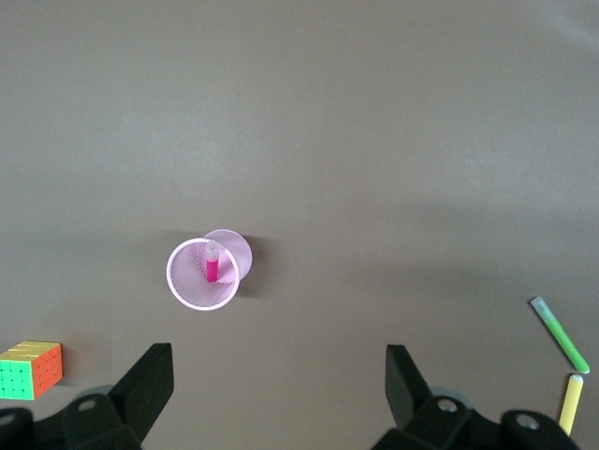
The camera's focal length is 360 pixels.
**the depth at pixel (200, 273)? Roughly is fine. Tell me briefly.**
53 cm.

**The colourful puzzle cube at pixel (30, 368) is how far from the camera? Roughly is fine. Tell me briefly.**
51 cm.

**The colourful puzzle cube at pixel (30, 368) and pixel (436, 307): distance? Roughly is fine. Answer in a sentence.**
It's about 59 cm.

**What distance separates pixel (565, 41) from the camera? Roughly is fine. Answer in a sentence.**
The camera is 46 cm from pixel (565, 41).

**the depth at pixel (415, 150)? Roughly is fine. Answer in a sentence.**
It's 49 cm away.

